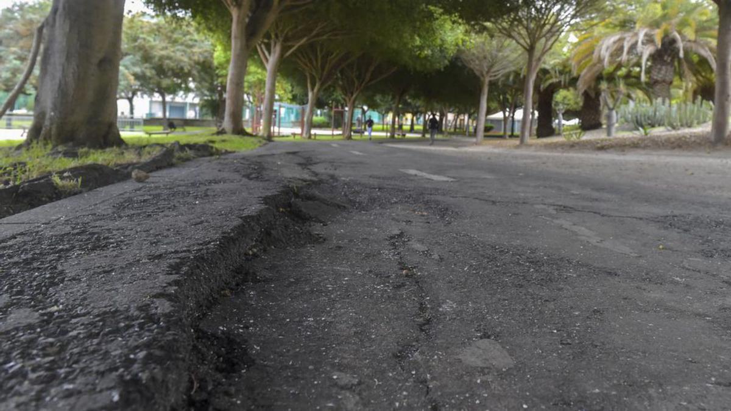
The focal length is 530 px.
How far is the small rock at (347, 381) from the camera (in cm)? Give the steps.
Opposite edges: (332, 377), (359, 383)
Real span ≈ 9.0 cm
Span in the image = √((359 − 332)² + (383 − 377)²) = 28 px
Depth = focal length × real span / span in the image = 530 × 9.0 / 28 = 170.4 cm
